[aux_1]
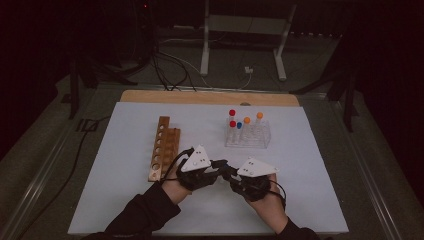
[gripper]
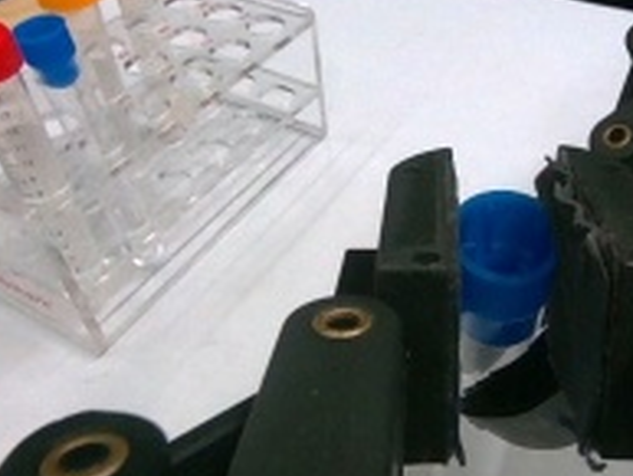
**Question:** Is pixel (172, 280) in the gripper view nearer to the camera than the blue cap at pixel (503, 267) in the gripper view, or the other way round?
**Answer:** blue cap at pixel (503, 267) in the gripper view

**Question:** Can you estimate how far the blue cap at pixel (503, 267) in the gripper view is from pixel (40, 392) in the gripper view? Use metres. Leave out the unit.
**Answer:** 0.236

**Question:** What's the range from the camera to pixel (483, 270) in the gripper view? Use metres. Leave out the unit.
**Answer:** 0.086

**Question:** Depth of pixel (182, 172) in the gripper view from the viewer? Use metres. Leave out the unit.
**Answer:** 0.325

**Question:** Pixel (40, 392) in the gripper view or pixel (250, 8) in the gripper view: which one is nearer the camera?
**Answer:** pixel (40, 392) in the gripper view

